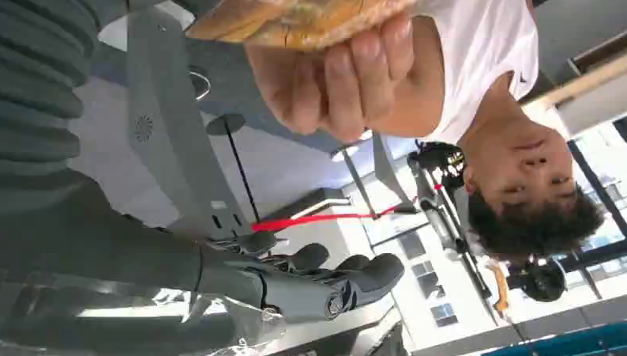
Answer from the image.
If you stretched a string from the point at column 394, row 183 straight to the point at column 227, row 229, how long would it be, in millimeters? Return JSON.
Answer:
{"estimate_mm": 2395}
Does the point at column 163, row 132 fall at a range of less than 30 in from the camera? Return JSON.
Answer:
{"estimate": false}
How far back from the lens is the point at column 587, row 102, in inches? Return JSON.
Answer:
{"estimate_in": 88.1}
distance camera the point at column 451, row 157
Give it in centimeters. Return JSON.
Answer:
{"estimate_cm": 176.1}
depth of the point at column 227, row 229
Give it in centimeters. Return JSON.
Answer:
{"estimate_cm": 107.9}
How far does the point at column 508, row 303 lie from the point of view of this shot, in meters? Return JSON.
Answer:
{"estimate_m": 1.501}
